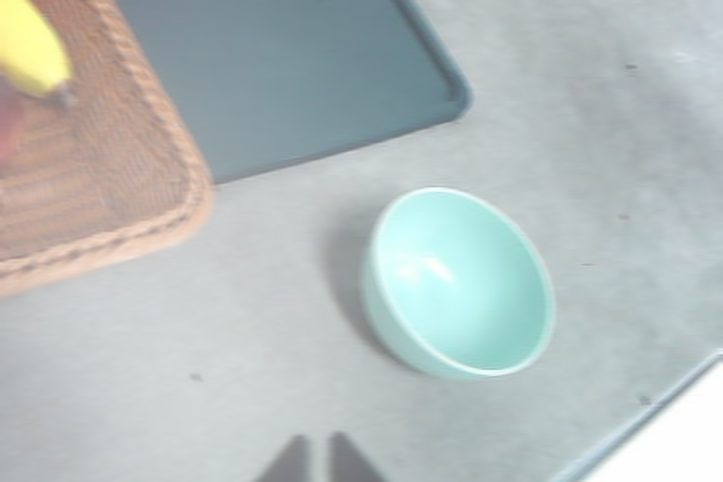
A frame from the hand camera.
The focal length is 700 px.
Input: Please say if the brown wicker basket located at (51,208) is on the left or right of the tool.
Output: left
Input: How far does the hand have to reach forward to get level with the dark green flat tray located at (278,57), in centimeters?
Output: 41.3 cm
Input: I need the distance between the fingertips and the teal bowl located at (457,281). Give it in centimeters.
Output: 35.1 cm
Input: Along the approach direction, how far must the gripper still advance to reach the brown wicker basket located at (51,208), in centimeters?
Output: 25.3 cm
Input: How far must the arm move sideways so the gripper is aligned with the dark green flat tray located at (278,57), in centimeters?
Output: 3.2 cm to the left
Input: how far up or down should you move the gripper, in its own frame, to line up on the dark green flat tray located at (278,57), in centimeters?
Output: 5.0 cm up
